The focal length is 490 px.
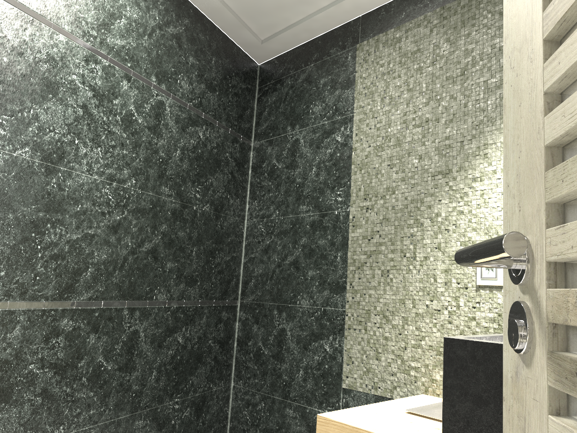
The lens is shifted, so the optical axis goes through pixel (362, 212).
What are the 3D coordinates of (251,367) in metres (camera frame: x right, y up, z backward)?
(-0.71, -1.00, -3.17)

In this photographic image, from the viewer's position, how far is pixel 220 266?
3163 millimetres

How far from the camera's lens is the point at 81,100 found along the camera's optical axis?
2.15 metres

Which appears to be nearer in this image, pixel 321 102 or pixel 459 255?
pixel 459 255

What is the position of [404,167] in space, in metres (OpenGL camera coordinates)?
(0.21, 0.23, -2.52)

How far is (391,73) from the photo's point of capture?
2680mm

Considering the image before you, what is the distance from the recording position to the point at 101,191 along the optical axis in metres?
2.25

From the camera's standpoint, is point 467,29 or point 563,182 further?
point 467,29

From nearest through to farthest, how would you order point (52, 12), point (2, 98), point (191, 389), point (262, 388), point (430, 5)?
point (2, 98)
point (52, 12)
point (430, 5)
point (191, 389)
point (262, 388)

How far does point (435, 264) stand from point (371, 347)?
1.87 ft

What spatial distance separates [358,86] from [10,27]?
164 cm

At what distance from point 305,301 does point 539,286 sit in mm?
2439

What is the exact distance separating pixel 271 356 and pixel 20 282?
1.51 m

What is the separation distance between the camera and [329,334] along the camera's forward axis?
107 inches

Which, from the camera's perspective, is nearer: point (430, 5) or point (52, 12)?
point (52, 12)

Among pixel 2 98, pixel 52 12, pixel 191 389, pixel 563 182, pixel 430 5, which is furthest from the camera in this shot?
pixel 191 389

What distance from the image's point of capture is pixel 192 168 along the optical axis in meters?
2.89

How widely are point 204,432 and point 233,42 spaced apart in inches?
98.5

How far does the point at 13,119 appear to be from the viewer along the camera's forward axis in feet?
6.08

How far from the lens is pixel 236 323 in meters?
3.35

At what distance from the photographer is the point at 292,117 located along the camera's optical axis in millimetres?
3258

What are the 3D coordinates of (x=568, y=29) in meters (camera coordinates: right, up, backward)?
(0.23, 0.21, -0.56)

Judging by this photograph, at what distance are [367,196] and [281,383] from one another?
125 cm
